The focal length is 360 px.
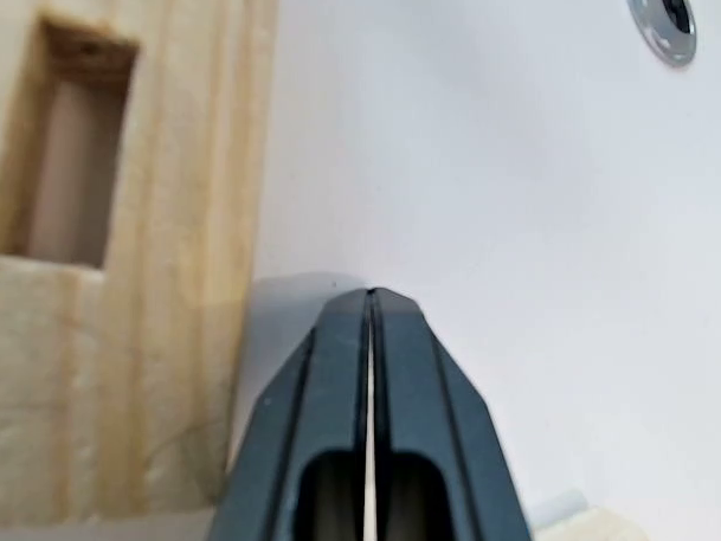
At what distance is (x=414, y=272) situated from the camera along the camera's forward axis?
103mm

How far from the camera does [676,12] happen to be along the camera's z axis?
177 millimetres

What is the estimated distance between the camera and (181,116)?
0.07 metres

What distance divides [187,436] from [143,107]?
0.190 ft

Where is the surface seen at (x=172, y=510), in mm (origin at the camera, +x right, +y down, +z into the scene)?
(-32, 41, 59)

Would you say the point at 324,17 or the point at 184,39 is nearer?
the point at 184,39

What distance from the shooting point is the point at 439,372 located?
0.06 m

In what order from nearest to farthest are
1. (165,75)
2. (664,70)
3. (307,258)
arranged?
(165,75)
(307,258)
(664,70)

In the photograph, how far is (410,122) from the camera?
10.7 centimetres

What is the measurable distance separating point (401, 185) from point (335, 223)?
0.02 m

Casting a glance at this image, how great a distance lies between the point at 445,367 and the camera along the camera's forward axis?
65mm

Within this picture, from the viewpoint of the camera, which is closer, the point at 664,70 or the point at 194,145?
the point at 194,145

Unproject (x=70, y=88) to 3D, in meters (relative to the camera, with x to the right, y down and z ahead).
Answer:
(-0.060, -0.037, 0.075)

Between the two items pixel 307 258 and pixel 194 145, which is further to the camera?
pixel 307 258

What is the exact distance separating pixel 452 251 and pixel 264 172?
5.8 centimetres

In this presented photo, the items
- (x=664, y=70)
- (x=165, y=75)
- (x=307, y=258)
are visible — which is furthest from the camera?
(x=664, y=70)

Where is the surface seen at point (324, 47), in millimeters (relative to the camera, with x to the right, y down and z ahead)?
(-9, -58, 97)

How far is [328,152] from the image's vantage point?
3.77 inches

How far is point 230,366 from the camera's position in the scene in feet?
0.21

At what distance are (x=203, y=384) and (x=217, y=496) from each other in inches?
0.83

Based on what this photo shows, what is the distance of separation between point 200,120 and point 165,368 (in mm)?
46

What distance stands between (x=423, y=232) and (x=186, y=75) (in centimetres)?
6.8

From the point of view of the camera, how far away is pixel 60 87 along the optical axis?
74 mm
